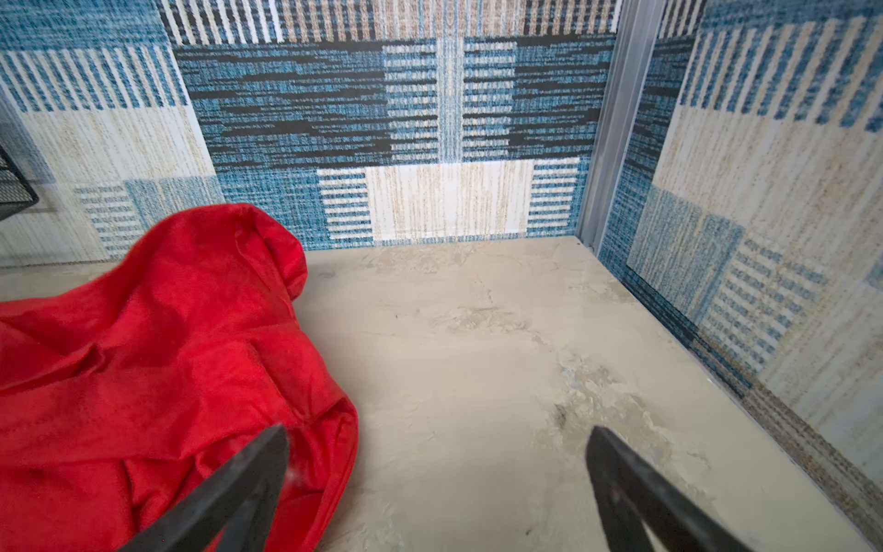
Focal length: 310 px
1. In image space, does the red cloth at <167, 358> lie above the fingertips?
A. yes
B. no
A
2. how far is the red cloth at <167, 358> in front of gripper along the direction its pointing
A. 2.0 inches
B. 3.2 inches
B
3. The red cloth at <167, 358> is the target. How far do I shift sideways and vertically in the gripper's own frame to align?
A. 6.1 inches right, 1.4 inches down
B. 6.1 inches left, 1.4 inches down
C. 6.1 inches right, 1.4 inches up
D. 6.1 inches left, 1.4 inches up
B
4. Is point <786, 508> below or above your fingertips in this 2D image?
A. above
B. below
B
